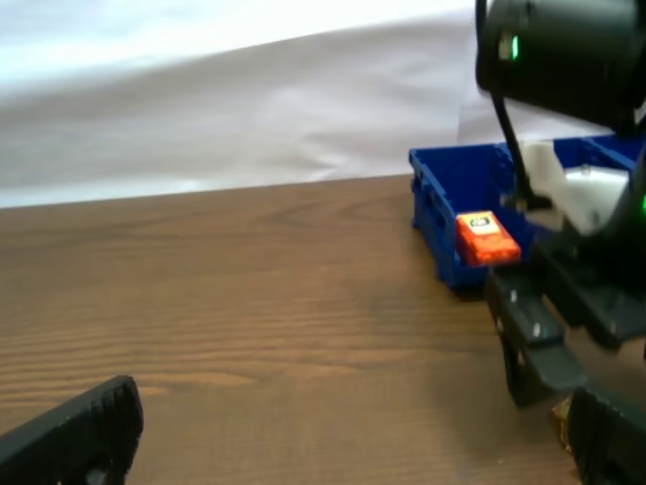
Find the distance between point (485, 363) and the camera.
[1] 0.451 m
[2] 0.319 m
[3] 0.226 m
2
How far back from the lens is point (304, 399)?
[1] 0.307 m
[2] 0.158 m
[3] 1.167 m
[4] 0.599 m
1
Which sits closer to the camera, point (309, 288) or point (615, 41), in this frame?
[1] point (309, 288)
[2] point (615, 41)
2
